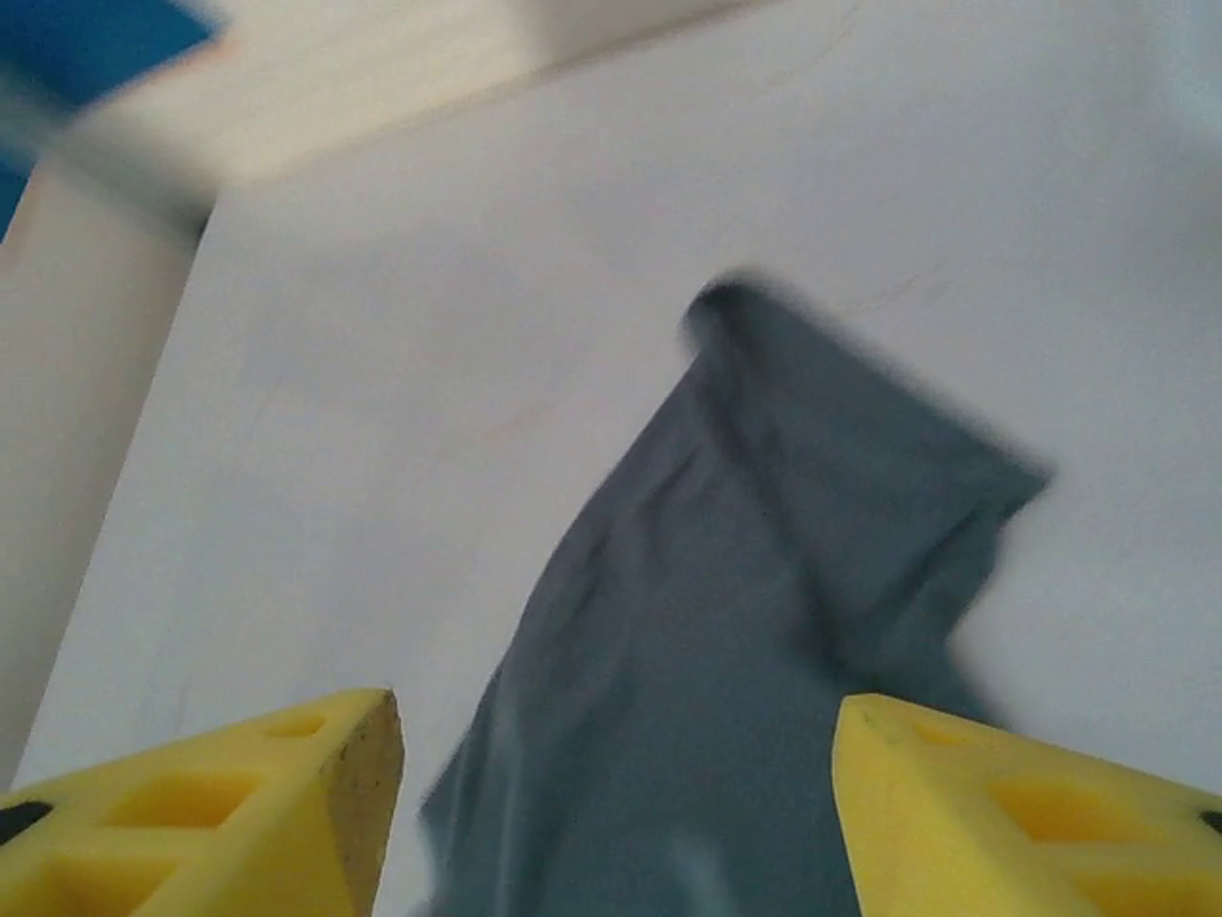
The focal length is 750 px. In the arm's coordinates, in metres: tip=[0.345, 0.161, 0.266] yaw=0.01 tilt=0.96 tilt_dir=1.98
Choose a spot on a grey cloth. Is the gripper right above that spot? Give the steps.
Grey cloth: pixel (778, 558)
Going straight down, the gripper lands at: (917, 756)
Gap right in the image ≈ -0.049 m
Gap up in the image ≈ 0.085 m
Image right, in the arm's axes = (cos(yaw), sin(yaw)) = (cos(0.01), sin(0.01)) = (1.000, 0.010)
Image up, in the arm's axes = (-sin(yaw), cos(yaw)) = (-0.010, 1.000)
Move = gap right × image right + gap up × image up = -0.049 × (1.000, 0.010) + 0.085 × (-0.010, 1.000) = (-0.050, 0.085) m
Target = tip + move = (0.345, 0.161) + (-0.050, 0.085) = (0.295, 0.246) m
Length of the move = √((-0.050)² + 0.085²) = 0.099 m
Lined up (within 0.02 m)? 0.099 ≥ 0.02, so no
